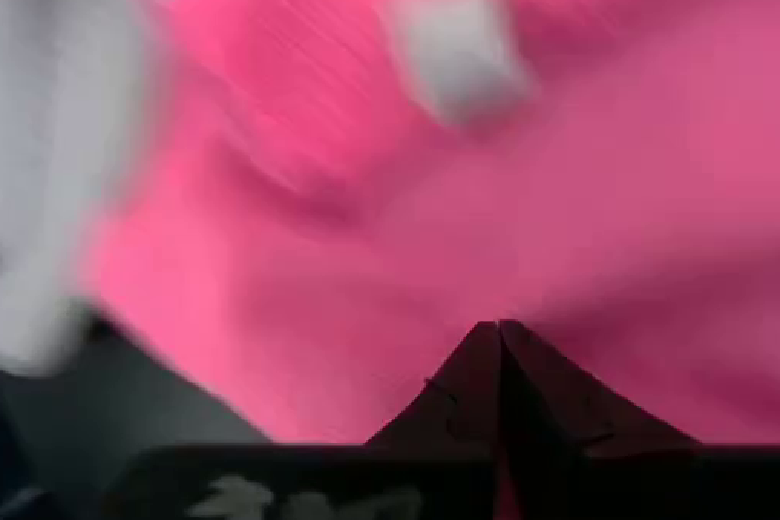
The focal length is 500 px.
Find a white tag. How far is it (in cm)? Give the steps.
Location: (460, 62)
Endpoints: (400, 67), (509, 28)
Size in pixels = √((509 - 400)² + (67 - 28)²) = 116 px
True size ≈ 2.7 cm
Distance = focal length · true size / size in pixels = 500 · 2.7 / 116 = 11.6 cm
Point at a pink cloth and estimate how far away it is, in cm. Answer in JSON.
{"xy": [684, 217], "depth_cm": 10.1}
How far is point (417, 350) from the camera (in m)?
0.13
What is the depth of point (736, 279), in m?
0.10
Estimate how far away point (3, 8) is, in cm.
16.4
